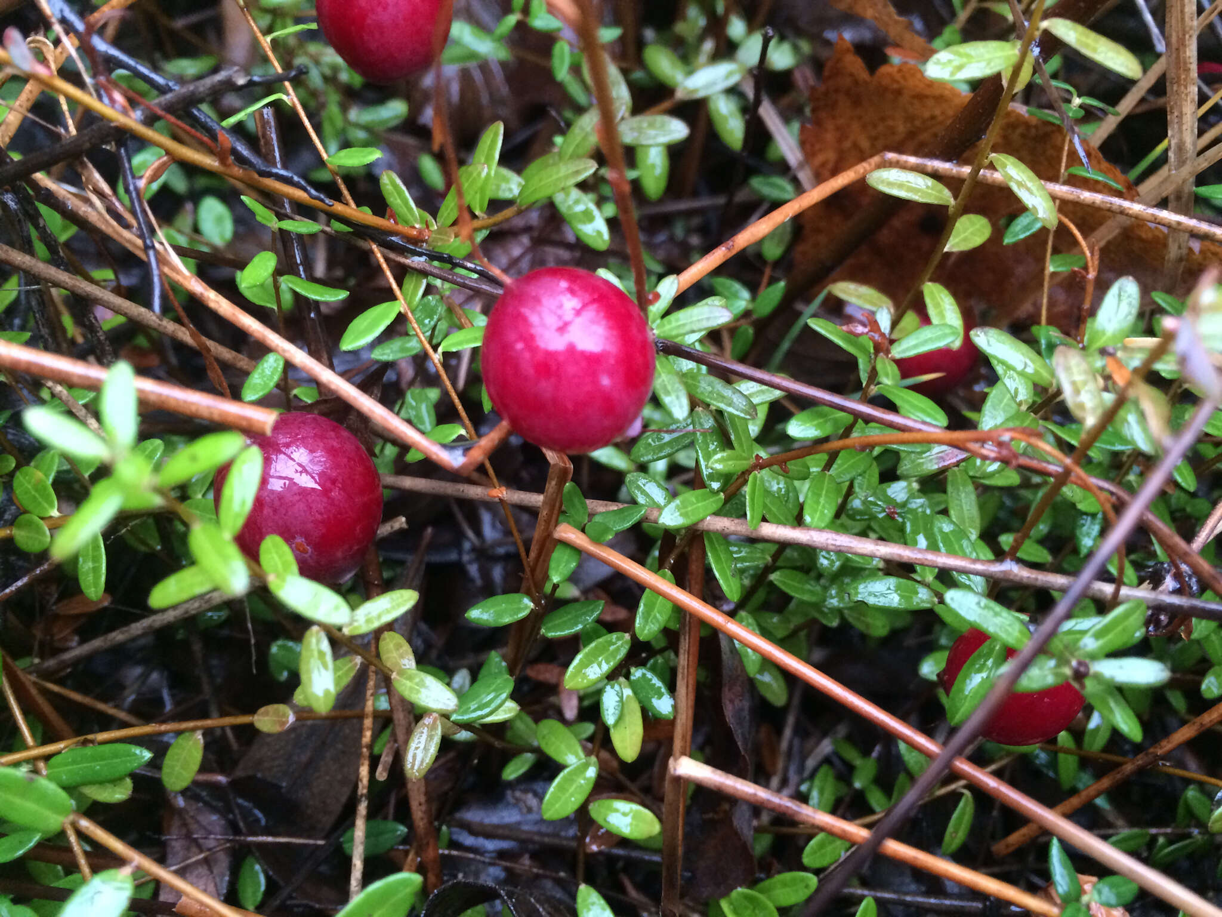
> Judging by depth only, is the point at (827, 568) nearer to the viewer than the ripe red cranberry at (568, 359)? Reply YES or NO.
NO
> Judging by depth only, is the point at (299, 480) nearer to the viewer than the point at (69, 602)? Reply YES or NO.
YES
> Let me know the depth of the point at (421, 237).
12.9 cm
> From the point at (299, 480), how far is the ripe red cranberry at (568, 359)?
3.5 cm
> What's the straight distance from the point at (421, 237) over to the point at (69, 602)?
6.6 cm
